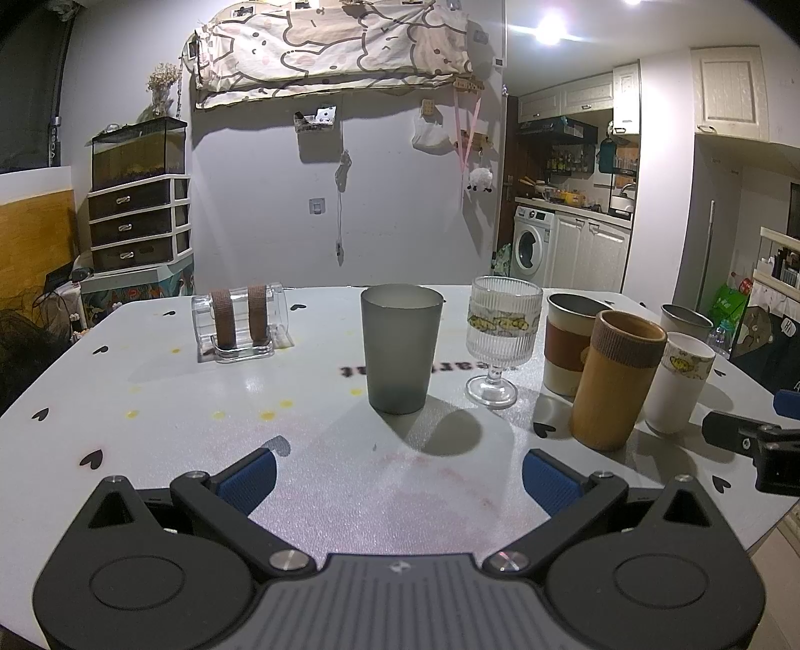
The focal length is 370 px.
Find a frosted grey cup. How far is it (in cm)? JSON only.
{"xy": [401, 317], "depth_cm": 31.3}
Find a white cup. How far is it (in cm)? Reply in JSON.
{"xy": [687, 359], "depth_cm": 28.6}
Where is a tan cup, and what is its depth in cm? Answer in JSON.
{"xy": [626, 350], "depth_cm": 27.0}
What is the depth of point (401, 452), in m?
0.318
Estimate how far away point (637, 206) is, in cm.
169.1
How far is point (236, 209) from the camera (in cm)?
116.0
